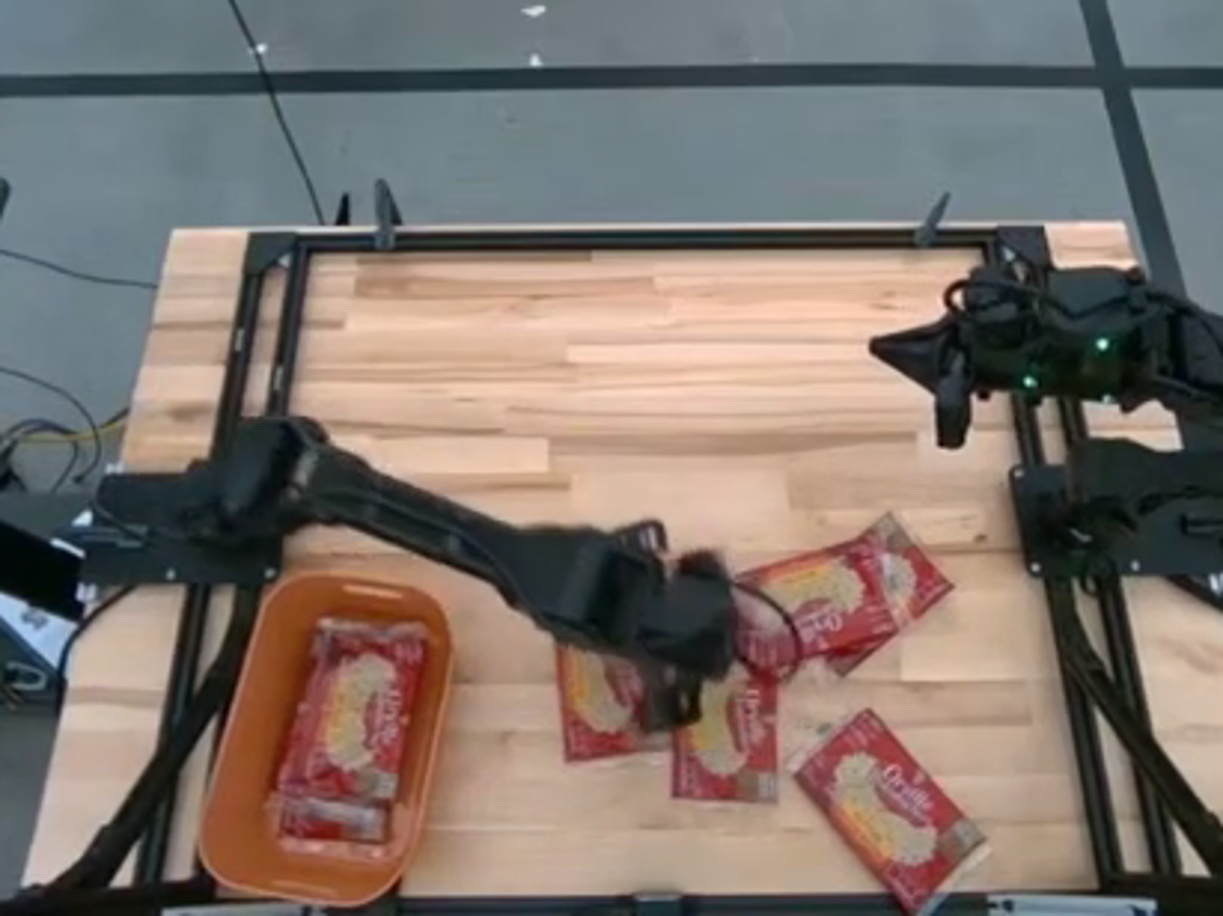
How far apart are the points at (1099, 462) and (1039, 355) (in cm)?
23.4
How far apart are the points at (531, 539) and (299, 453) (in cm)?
19.2
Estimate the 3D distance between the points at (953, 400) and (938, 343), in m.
0.069
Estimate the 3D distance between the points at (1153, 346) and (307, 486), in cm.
61.5
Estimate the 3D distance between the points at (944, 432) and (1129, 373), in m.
0.144
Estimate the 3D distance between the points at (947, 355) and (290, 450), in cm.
52.5
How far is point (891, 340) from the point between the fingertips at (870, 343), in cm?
1.8
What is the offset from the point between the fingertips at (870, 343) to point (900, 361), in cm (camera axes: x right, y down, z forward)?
2.1, 1.6, -2.1
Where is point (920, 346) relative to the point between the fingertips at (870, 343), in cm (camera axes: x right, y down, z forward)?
3.3, 0.4, -4.0
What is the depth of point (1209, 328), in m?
0.704
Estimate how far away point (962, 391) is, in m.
0.728
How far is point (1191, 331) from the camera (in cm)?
70.7
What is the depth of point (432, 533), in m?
0.664
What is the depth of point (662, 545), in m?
0.849
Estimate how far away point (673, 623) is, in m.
0.690
